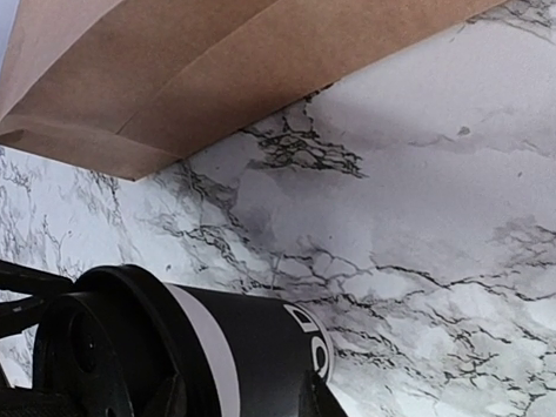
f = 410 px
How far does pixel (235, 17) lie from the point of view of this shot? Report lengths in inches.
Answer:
6.7
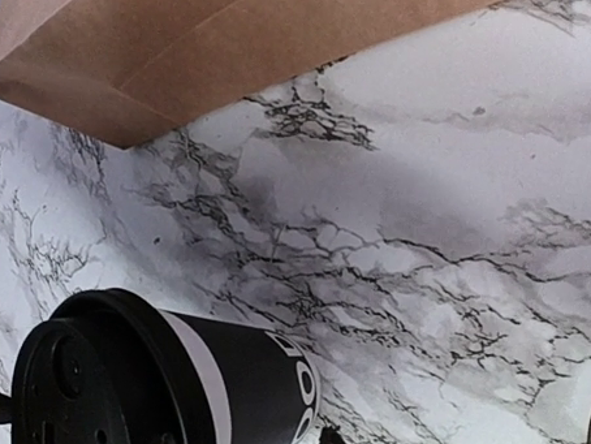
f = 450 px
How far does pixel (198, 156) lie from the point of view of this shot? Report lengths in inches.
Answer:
10.7
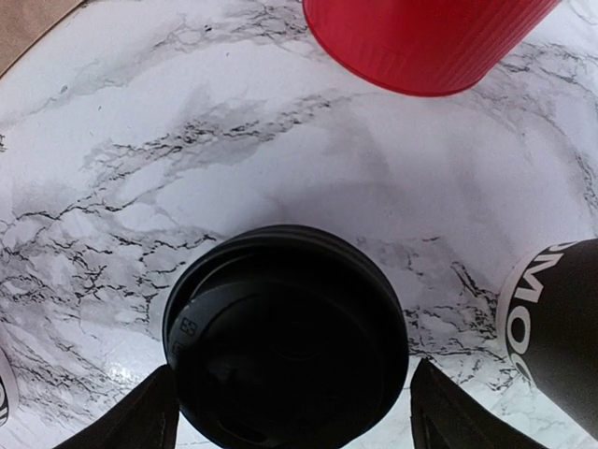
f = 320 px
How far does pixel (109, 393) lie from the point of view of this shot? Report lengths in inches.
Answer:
5.2
